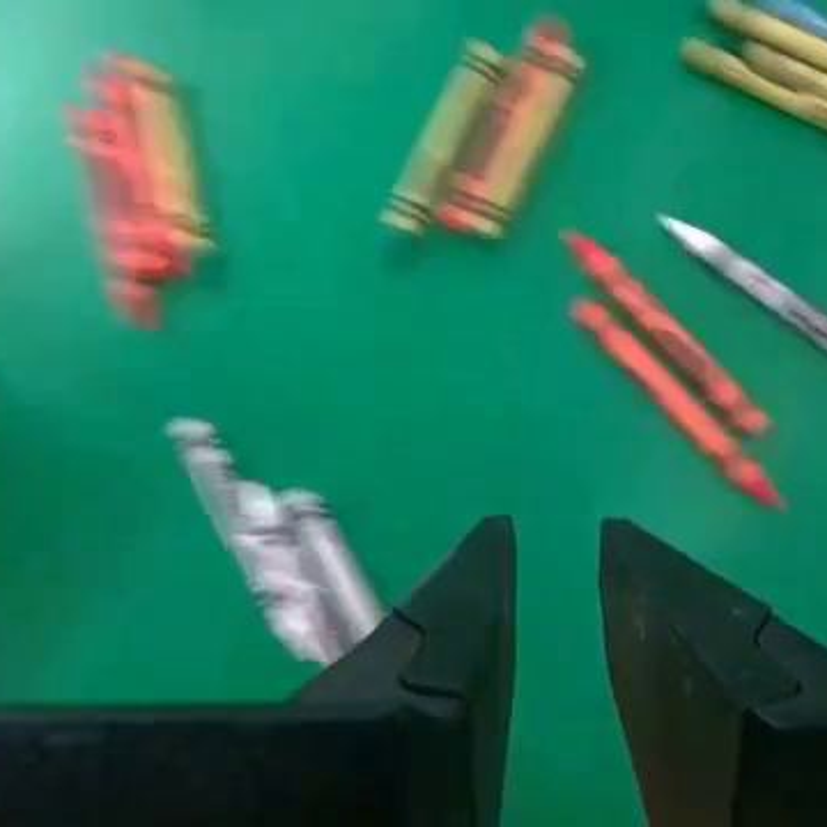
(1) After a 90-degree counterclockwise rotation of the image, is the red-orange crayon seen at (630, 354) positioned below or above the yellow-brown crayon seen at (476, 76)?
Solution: above
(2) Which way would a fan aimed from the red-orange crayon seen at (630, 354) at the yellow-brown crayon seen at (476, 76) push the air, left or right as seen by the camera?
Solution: left
